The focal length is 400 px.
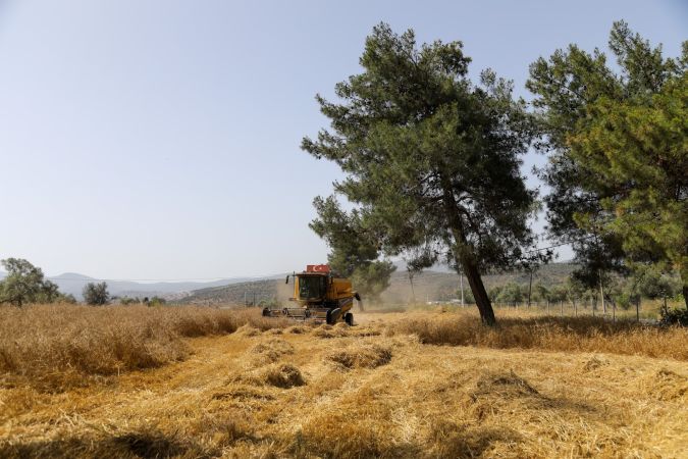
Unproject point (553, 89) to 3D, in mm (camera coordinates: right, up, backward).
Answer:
(7737, 5165, -14867)

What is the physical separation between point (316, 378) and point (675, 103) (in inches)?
417

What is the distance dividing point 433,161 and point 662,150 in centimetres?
592

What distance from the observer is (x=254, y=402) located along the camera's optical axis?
549 centimetres

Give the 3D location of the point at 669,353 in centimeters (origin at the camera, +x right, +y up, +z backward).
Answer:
(759, -289, -941)

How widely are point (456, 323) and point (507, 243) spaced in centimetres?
348

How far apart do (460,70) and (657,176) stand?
843cm

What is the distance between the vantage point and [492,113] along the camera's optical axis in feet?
50.2

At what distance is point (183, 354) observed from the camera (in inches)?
372

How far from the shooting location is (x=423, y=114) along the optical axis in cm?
1538

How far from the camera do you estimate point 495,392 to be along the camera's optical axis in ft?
17.1

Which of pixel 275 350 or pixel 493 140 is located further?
pixel 493 140

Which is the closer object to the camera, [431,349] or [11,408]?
[11,408]

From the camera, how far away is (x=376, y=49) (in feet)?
50.9

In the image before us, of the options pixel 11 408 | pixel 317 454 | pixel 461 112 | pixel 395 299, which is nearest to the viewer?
pixel 317 454

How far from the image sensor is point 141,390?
20.3 feet

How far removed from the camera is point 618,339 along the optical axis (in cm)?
1056

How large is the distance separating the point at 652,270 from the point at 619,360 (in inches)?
161

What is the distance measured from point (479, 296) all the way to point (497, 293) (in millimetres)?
59982

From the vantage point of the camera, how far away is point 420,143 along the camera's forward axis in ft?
42.7

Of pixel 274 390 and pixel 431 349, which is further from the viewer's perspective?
pixel 431 349

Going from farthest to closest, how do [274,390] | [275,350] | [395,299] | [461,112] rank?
[395,299]
[461,112]
[275,350]
[274,390]

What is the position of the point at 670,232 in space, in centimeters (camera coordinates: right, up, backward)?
(777, -6, -961)
